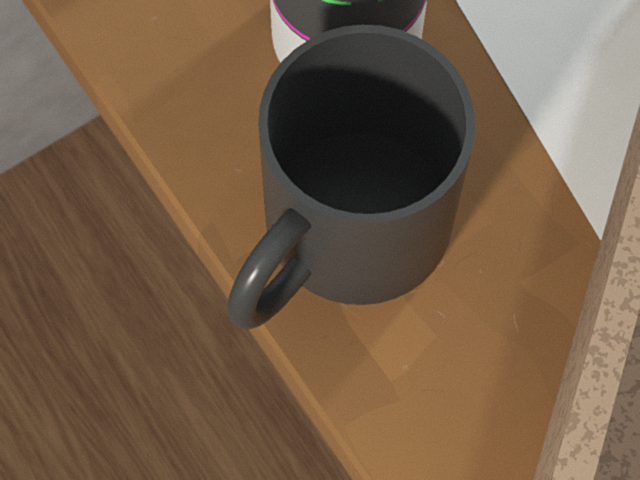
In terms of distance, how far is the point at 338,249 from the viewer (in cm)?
53.1

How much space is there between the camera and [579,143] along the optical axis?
608 millimetres

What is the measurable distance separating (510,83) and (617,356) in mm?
154

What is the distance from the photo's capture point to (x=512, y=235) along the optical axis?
59.5 cm

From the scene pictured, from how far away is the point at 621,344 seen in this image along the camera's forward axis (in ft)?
1.65

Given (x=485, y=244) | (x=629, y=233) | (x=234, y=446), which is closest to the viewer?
(x=629, y=233)

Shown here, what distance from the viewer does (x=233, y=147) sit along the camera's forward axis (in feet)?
1.99

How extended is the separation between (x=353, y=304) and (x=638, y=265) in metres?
0.12

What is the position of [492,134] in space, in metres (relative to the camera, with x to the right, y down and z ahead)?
(0.067, -0.041, 0.610)

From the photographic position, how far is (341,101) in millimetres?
576

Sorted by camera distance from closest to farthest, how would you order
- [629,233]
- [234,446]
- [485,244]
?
[629,233], [485,244], [234,446]

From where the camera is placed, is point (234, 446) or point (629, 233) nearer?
point (629, 233)

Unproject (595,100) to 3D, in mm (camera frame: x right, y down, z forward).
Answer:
(109, -55, 614)

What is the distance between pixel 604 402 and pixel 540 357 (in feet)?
0.28

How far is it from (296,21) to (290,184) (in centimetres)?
8.7

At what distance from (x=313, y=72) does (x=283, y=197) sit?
5.3 cm

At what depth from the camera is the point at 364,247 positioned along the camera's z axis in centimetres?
52.6

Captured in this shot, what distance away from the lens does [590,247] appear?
1.947 ft

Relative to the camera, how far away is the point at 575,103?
2.014ft

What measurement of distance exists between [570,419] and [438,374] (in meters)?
0.09

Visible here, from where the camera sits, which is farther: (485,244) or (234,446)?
(234,446)

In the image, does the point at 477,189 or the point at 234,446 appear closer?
the point at 477,189

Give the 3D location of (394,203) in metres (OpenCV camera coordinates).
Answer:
(0.028, -0.014, 0.595)
